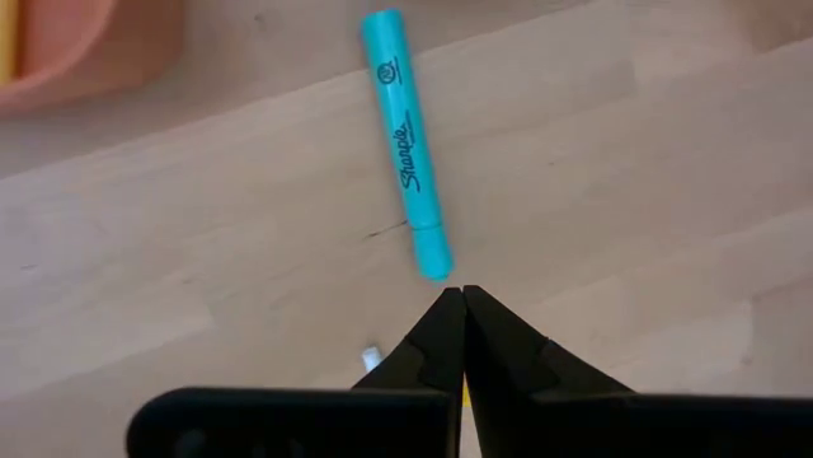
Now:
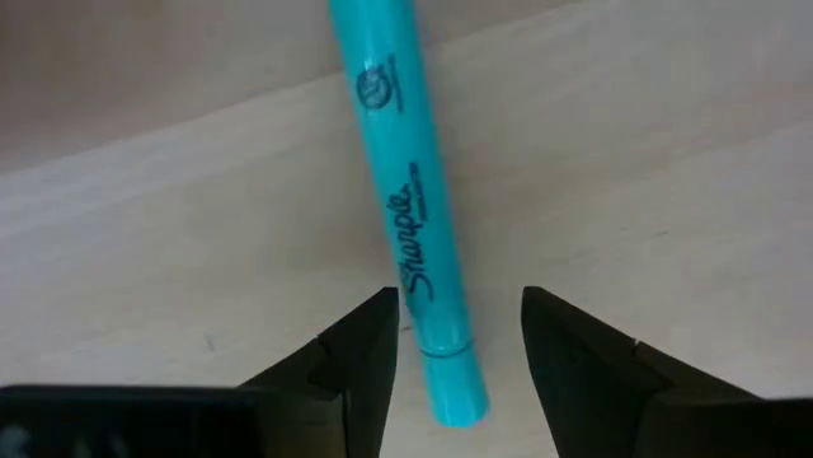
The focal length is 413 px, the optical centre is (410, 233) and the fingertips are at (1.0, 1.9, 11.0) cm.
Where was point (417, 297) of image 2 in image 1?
[410, 189]
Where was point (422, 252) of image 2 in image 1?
[413, 162]
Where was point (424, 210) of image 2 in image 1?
[413, 137]
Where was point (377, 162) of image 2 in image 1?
[388, 112]
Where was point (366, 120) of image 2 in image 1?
[382, 89]
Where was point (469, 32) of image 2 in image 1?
[435, 46]
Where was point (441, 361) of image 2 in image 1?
[422, 232]
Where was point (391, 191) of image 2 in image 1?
[396, 128]
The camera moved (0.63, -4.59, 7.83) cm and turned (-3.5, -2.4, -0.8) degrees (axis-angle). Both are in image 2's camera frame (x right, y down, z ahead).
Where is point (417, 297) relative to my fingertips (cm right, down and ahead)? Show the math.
Same point in image 1: (410, 189)
Lens distortion: small
Without the rotation = (410, 189) rotated by (3.5, 2.4, 0.8) degrees = (428, 163)
Parallax in y = 163 - 297 = -134 px
Pixels from centre = 163 - 233 = -70 px
Depth = (focal length × move down - pixels from centre × move ahead) / parallax = (413 × (-4.59) - (-70) × 7.83) / (-134) = (-1895.67 - (-548.1)) / (-134) = -1347.57 / (-134) = 10.1 cm
Right of the camera = (x - centre x) × depth / focal length = (417 - 410) × 10.1 / 413 = 0.2 cm
Down from the camera = (y - centre y) × depth / focal length = (297 - 233) × 10.1 / 413 = 1.6 cm
From the fingertips = (right, down, depth) - fingertips = (0.2, 1.6, 10.1) - (1.0, 1.9, 11.0) = (-0.8, -0.3, -0.9) cm
Between the fingers? yes
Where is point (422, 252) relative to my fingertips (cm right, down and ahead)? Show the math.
Same point in image 1: (413, 162)
Lens distortion: small
Without the rotation = (413, 162) rotated by (3.5, 2.4, 0.8) degrees = (432, 136)
Parallax in y = 136 - 252 = -116 px
Pixels from centre = 136 - 233 = -97 px
Depth = (focal length × move down - pixels from centre × move ahead) / parallax = (413 × (-4.59) - (-97) × 7.83) / (-116) = (-1895.67 - (-759.51)) / (-116) = -1136.16 / (-116) = 9.8 cm
Right of the camera = (x - centre x) × depth / focal length = (422 - 410) × 9.8 / 413 = 0.3 cm
Down from the camera = (y - centre y) × depth / focal length = (252 - 233) × 9.8 / 413 = 0.5 cm
From the fingertips = (right, down, depth) - fingertips = (0.3, 0.5, 9.8) - (1.0, 1.9, 11.0) = (-0.7, -1.4, -1.2) cm
Between the fingers? maybe
